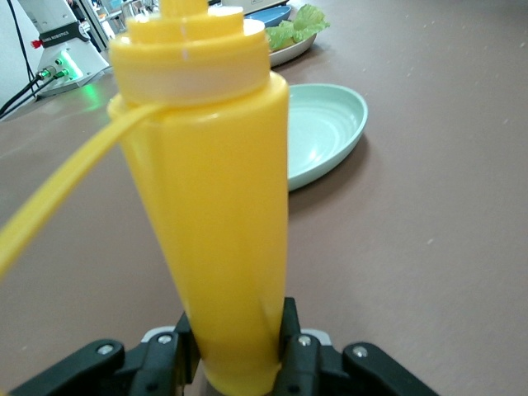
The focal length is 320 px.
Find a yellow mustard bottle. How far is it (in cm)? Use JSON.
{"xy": [208, 162], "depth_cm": 7.9}
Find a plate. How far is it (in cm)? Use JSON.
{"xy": [328, 113], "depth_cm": 33.4}
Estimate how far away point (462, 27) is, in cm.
45.0
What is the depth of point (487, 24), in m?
0.43
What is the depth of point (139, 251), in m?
0.26
